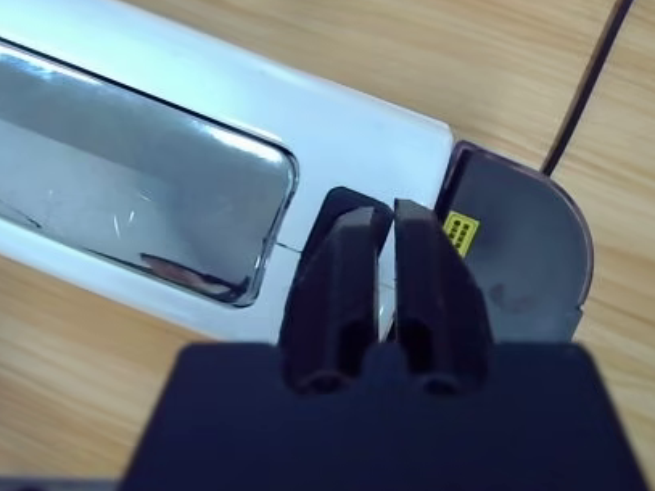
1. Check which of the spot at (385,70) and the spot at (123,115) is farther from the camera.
the spot at (385,70)
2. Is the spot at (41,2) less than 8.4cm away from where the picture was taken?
no
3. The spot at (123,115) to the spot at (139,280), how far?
4.9cm
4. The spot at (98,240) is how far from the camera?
15.1cm
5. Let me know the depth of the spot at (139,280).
15.4cm
